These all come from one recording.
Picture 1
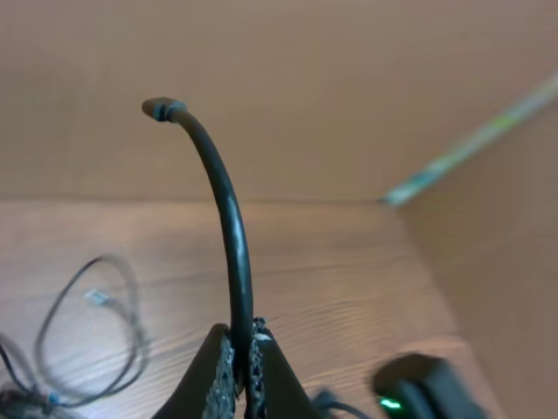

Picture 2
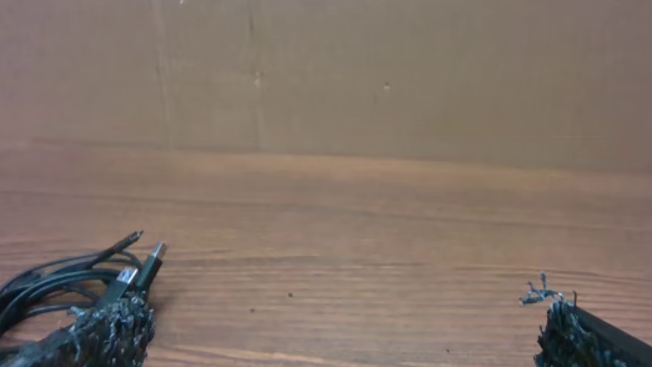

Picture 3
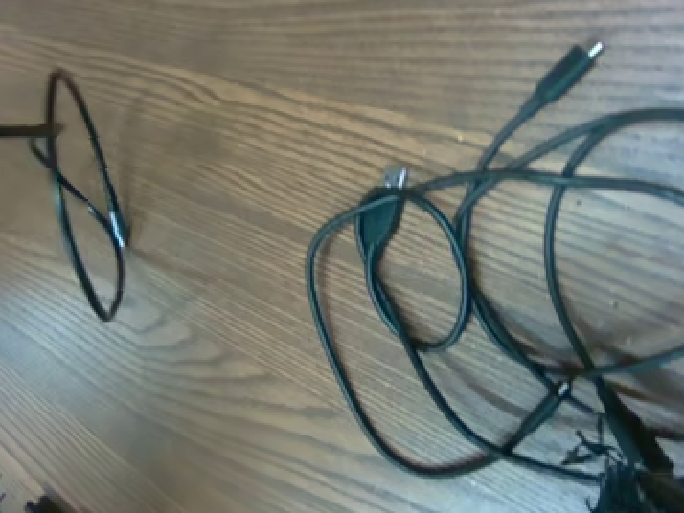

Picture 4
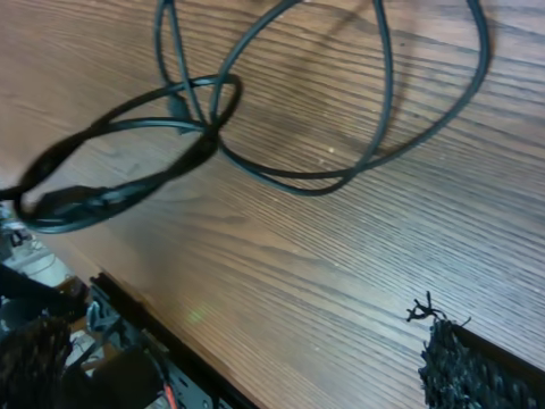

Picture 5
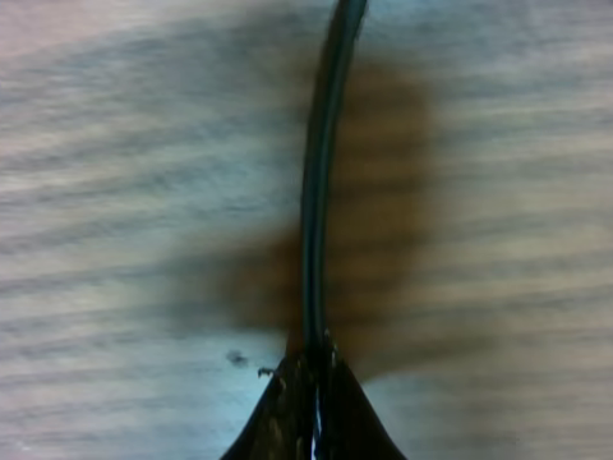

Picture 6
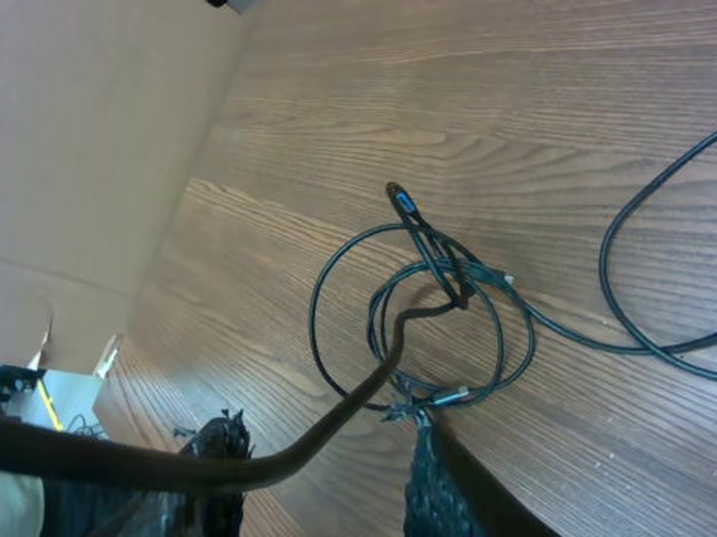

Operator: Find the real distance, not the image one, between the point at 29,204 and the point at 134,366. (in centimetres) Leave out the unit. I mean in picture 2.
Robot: 51.8
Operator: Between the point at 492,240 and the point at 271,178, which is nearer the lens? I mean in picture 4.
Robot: point at 492,240
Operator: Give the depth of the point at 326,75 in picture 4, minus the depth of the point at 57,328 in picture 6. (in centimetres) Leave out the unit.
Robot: -50.4
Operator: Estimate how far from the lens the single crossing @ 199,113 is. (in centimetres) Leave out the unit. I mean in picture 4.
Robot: 29.1
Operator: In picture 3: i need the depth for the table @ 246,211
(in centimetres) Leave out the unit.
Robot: 37.5
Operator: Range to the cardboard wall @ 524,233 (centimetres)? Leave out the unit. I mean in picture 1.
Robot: 87.8
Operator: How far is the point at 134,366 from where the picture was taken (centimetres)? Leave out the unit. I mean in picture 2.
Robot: 9.2
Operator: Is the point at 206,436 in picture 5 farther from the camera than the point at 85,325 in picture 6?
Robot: no
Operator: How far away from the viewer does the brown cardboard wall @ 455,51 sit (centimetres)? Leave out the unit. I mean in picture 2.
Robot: 54.4
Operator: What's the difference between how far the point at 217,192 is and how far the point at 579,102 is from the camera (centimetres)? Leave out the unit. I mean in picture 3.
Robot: 11.2
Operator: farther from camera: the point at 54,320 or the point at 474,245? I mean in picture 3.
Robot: point at 54,320
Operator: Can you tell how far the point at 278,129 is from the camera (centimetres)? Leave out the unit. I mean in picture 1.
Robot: 64.7
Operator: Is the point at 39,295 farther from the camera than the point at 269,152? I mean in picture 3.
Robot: yes
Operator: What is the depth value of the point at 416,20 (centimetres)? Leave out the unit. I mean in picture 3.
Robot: 31.1
